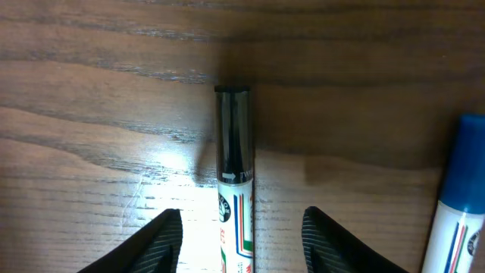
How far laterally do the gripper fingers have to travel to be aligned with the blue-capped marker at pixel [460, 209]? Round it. Right by 9 cm
